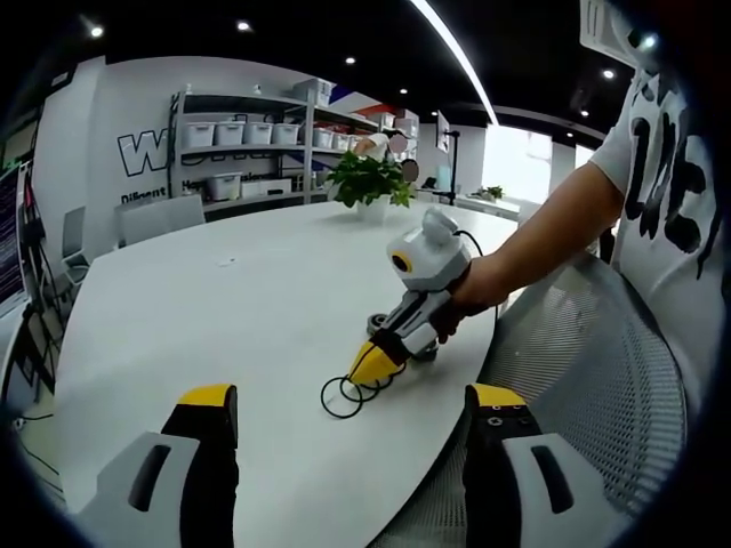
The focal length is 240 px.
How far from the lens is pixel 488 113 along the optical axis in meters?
3.90

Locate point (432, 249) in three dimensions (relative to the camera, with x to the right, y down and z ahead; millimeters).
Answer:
(74, -29, 238)

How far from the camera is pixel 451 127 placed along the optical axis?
475.6 cm

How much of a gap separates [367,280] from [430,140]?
5.87m

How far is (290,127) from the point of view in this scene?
6.982ft

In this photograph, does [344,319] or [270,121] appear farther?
[270,121]

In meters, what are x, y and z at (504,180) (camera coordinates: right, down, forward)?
(3.256, -2.181, 4.424)

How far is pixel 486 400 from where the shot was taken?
8.7 cm

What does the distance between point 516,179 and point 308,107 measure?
4.56 meters

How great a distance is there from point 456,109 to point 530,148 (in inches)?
75.18

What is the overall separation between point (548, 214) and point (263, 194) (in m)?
2.69

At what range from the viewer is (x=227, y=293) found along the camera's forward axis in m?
0.42

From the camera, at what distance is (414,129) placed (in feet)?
13.46

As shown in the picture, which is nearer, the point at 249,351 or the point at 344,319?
the point at 249,351

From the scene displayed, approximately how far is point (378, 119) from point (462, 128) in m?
2.64

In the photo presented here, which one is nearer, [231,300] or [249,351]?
[249,351]

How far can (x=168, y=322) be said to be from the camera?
314 millimetres

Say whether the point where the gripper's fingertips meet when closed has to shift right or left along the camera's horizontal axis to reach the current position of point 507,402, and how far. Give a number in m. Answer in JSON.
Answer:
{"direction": "right", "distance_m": 0.062}

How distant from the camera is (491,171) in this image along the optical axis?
14.901ft

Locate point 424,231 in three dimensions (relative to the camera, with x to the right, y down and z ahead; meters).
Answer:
(0.066, -0.048, 0.238)

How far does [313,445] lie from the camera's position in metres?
0.18

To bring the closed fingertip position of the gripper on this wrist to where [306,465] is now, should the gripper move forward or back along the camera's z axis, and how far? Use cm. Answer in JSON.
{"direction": "forward", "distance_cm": 4.7}

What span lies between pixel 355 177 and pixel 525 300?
2.587ft

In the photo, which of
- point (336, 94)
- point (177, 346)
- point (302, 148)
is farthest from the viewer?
point (336, 94)

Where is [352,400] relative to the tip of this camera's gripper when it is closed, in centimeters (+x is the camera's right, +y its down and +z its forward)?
(-1.1, 7.3, 12.1)

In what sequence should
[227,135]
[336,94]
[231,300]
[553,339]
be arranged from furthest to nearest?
[336,94]
[227,135]
[231,300]
[553,339]

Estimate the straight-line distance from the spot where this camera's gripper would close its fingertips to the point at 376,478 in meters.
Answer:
0.12
